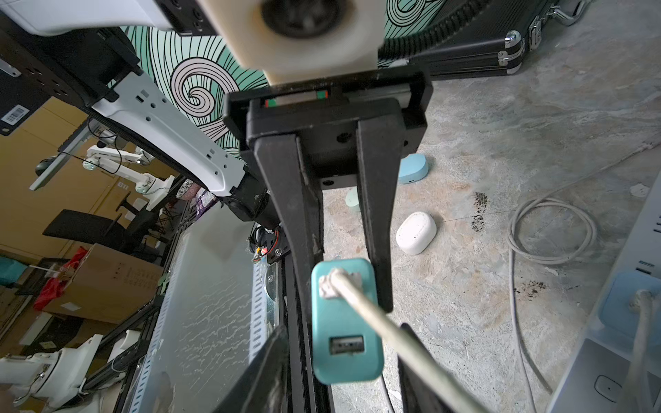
In this photo, which way should my eyes move to go from the power strip near 588,390 to the teal charger block near 343,363, left or right? Return JSON. -> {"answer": "left"}
If the teal charger block near 343,363 tows the power strip near 588,390 behind it, which way is the pair heading in the image, right or left? Return JSON. -> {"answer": "left"}
